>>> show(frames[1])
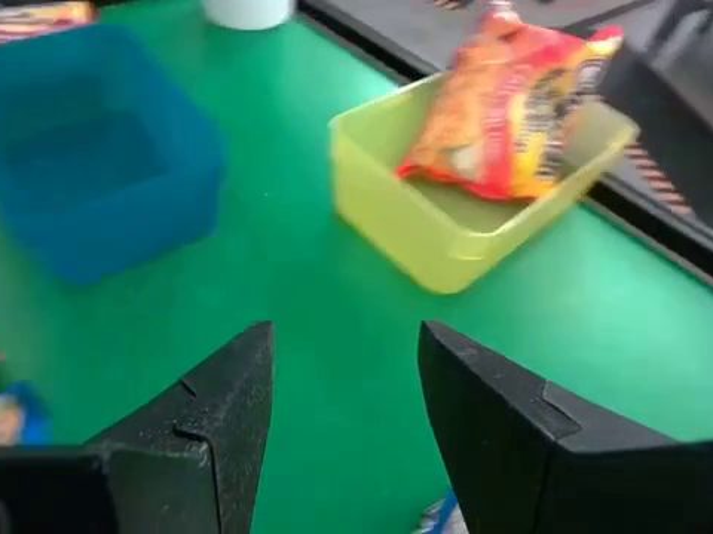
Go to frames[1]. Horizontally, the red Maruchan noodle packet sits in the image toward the right.
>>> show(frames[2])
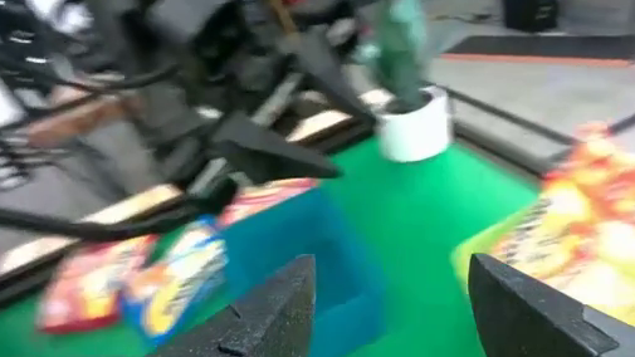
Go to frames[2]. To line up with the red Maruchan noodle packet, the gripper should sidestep right.
